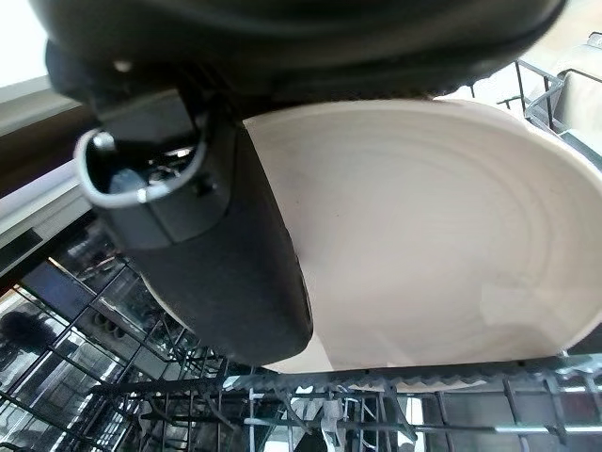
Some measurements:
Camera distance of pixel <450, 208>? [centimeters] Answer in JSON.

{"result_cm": 10.6}

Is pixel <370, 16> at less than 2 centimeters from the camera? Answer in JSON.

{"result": false}

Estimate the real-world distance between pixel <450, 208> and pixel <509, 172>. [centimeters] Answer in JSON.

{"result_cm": 2.1}

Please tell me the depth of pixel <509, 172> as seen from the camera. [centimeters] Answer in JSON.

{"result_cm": 9.5}

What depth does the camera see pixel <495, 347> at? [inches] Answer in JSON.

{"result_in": 6.1}

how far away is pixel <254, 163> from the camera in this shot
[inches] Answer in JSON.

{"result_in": 2.6}

